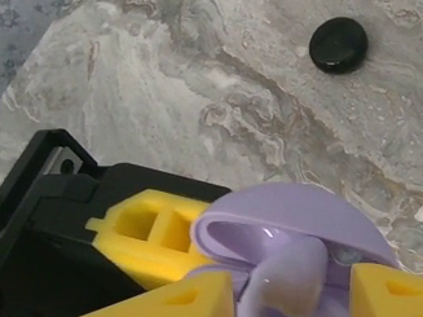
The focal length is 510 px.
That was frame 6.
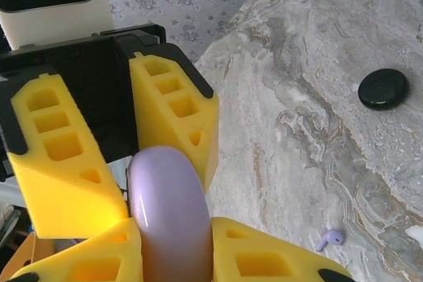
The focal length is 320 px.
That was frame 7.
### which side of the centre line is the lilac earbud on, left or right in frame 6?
right

